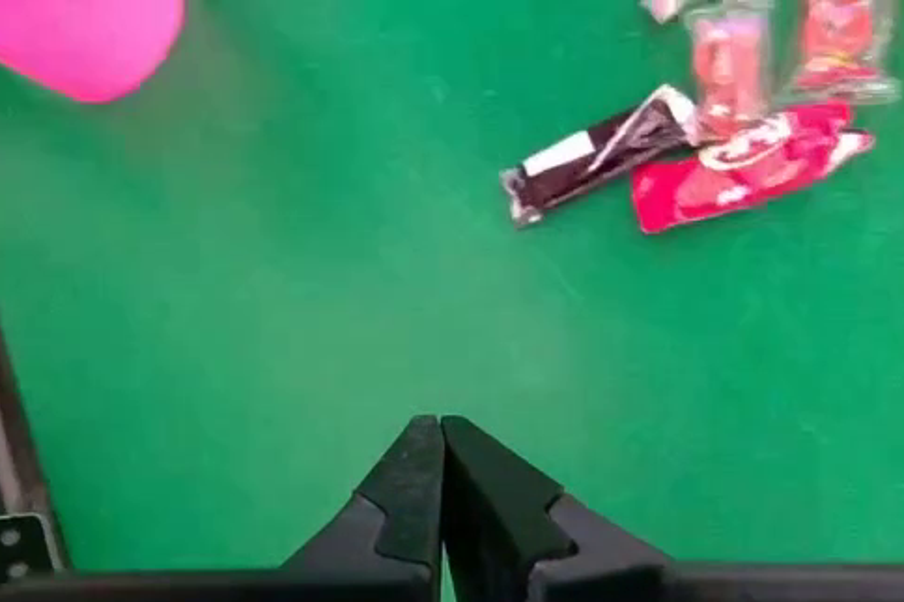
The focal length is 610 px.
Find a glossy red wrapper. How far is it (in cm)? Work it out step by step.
Pixel: (787, 152)
Endpoints: (738, 134), (763, 200)
Apparent span = √((763 - 738)² + (200 - 134)²) = 71 px
Physical span ≈ 2.8 cm
Distance = focal length · physical span / apparent span = 610 · 2.8 / 71 = 24.1 cm
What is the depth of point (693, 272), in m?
0.25
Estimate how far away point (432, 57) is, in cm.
31.6
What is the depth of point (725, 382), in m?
0.24
